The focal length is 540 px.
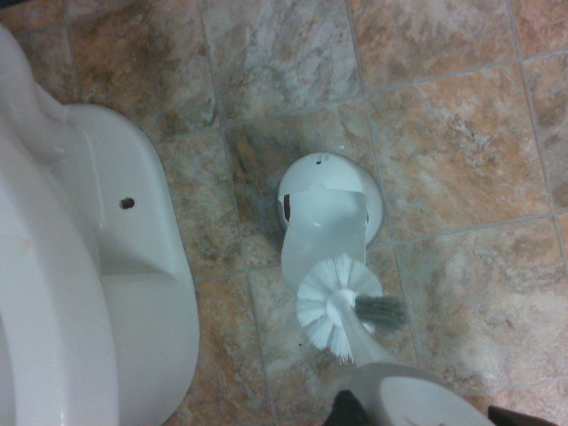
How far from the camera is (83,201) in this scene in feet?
2.342

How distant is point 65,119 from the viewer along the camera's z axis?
0.735m

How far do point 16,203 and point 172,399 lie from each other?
39.1 centimetres

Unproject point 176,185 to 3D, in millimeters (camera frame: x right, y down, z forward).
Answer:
(-149, -28, 738)

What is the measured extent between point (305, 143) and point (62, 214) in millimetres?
367

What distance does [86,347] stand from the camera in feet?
1.242

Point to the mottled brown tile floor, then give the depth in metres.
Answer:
(461,133), 0.681 metres

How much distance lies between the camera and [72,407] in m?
0.358

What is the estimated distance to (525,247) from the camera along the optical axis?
662 mm

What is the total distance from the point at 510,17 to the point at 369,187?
277mm

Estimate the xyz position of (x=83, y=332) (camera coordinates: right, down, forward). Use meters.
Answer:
(-0.140, 0.088, 0.379)

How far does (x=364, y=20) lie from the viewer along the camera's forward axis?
2.314 ft

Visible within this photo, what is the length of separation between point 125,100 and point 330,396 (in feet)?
1.581

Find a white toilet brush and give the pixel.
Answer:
(338, 303)

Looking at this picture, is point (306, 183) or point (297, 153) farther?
point (297, 153)

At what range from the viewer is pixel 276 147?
2.358 feet

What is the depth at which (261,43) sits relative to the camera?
727mm

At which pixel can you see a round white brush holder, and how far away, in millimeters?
[331, 200], 548 millimeters

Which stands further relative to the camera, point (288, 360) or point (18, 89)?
point (288, 360)

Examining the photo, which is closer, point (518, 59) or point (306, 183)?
point (306, 183)
